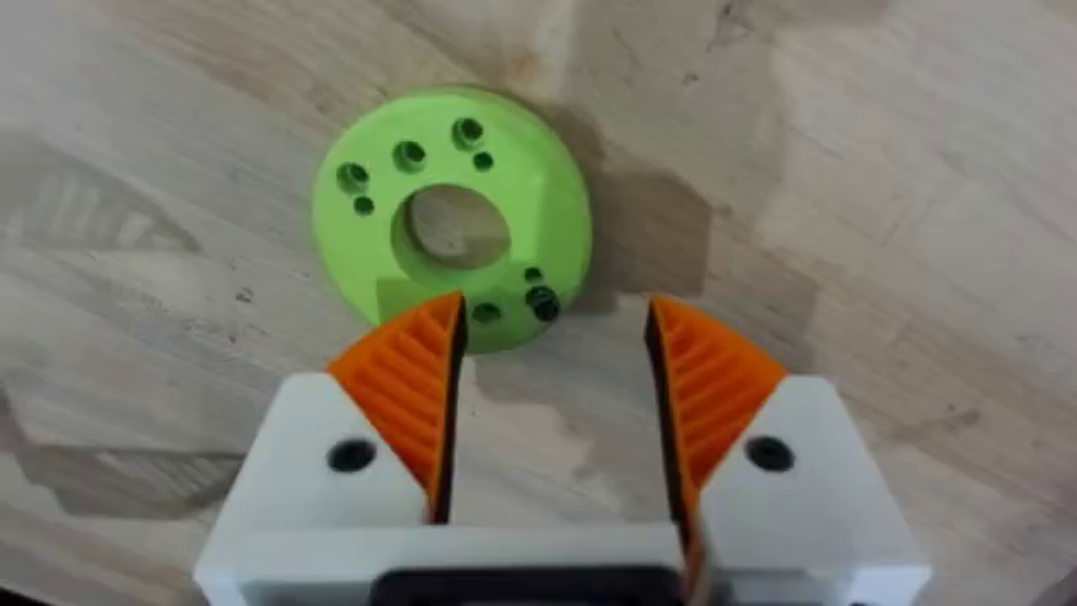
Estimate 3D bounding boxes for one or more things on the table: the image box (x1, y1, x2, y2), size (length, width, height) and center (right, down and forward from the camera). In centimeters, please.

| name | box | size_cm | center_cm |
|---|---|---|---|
| green plastic ring | [313, 88, 592, 354] | [8.4, 7.9, 2.1] | [-2.5, -2.8, 19.7] |

